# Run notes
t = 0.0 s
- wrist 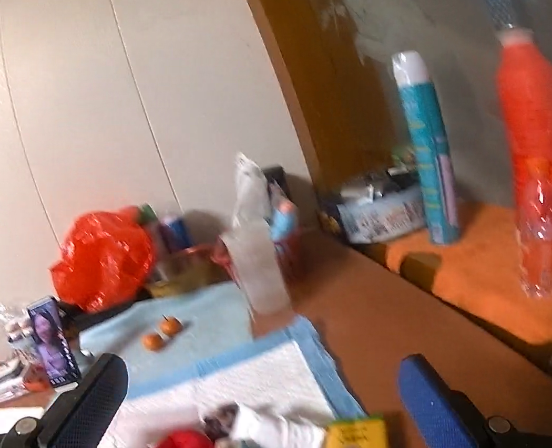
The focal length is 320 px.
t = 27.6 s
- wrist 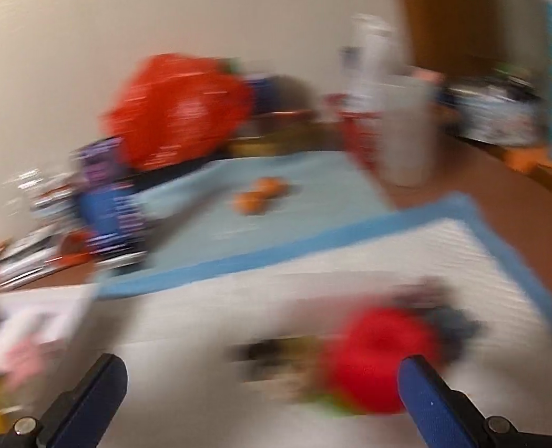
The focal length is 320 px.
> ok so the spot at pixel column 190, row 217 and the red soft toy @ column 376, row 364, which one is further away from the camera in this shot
The spot at pixel column 190, row 217
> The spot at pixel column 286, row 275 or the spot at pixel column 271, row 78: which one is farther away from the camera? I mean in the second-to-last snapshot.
The spot at pixel column 271, row 78
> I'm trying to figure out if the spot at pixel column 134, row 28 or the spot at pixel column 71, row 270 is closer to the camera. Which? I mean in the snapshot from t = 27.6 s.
The spot at pixel column 71, row 270
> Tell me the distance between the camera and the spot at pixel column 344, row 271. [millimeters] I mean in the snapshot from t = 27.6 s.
Approximately 299 millimeters
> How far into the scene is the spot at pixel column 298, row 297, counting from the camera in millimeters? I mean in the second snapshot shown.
Approximately 281 millimeters
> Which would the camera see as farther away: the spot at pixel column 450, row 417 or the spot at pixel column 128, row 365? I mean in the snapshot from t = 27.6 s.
The spot at pixel column 128, row 365
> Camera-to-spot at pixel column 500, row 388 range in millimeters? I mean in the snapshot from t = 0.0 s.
Approximately 233 millimeters
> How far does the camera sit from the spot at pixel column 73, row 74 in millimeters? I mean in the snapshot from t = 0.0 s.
Approximately 735 millimeters
